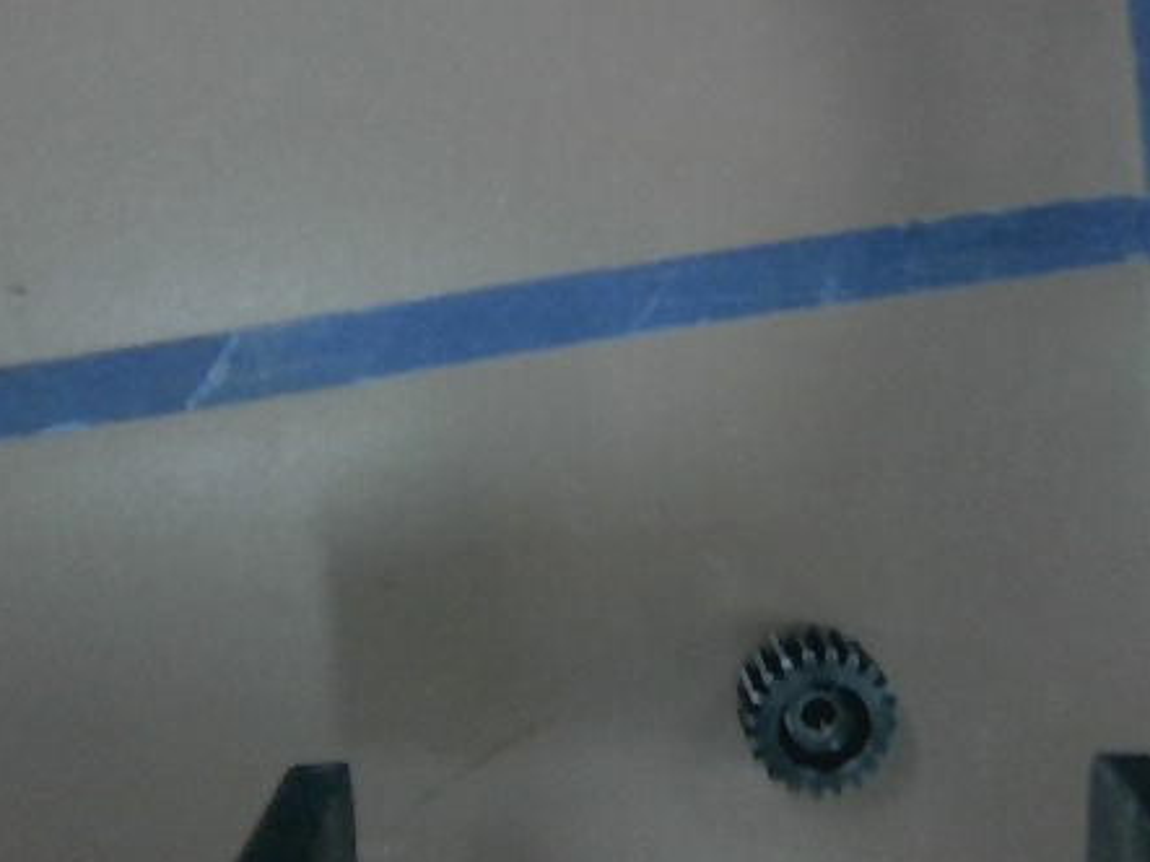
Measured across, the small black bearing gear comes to 2 centimetres.
